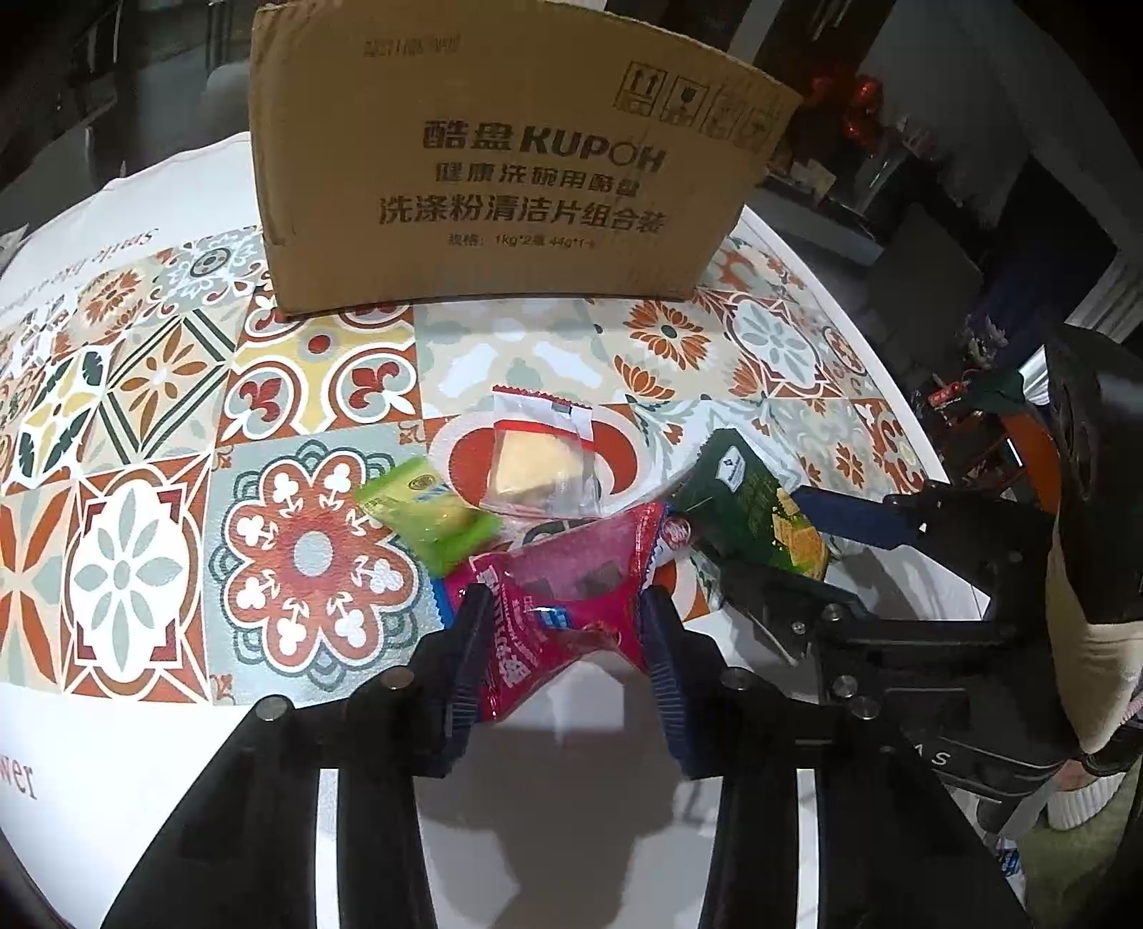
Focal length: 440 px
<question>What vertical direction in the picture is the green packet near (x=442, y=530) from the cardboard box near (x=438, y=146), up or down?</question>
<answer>down</answer>
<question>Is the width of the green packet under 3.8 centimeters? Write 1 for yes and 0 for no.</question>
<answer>1</answer>
